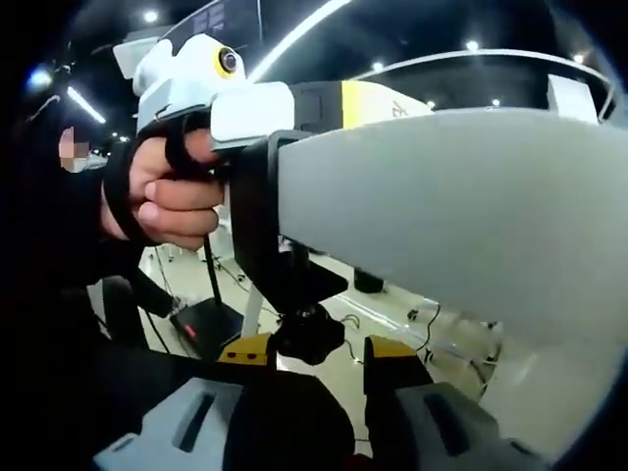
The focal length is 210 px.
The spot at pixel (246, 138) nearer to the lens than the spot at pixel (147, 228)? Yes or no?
yes
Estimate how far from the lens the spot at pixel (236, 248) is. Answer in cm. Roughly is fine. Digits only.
9
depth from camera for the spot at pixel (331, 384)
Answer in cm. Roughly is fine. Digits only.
69
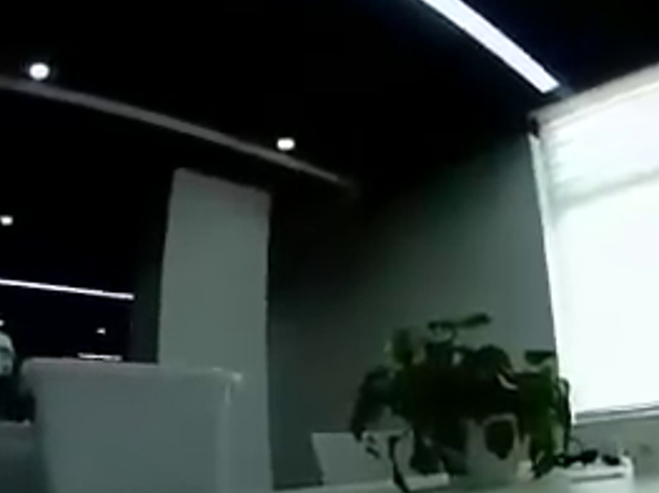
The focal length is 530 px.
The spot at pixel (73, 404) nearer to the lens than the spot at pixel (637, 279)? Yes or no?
yes
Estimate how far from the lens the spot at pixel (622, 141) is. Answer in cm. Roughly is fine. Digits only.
237
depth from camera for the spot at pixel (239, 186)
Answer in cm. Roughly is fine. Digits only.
356
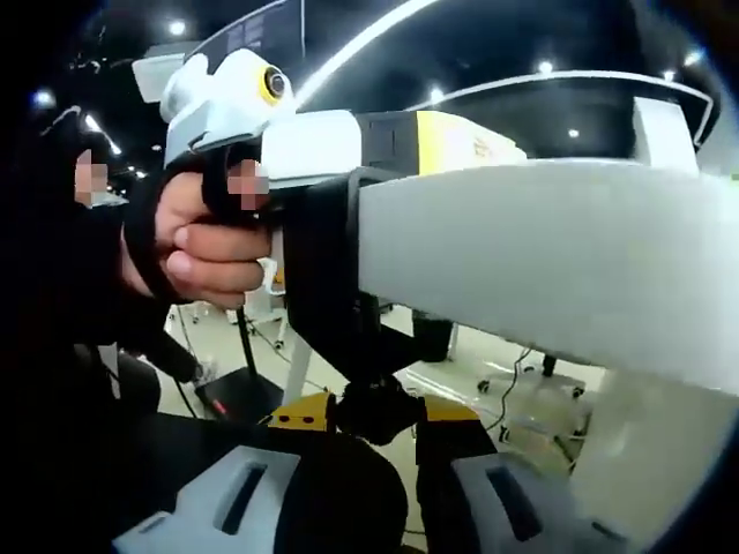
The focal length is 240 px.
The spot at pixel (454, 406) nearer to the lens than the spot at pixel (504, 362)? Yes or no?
yes
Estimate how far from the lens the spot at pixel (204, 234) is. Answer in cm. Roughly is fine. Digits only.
9
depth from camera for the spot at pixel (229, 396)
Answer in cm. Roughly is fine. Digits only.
86
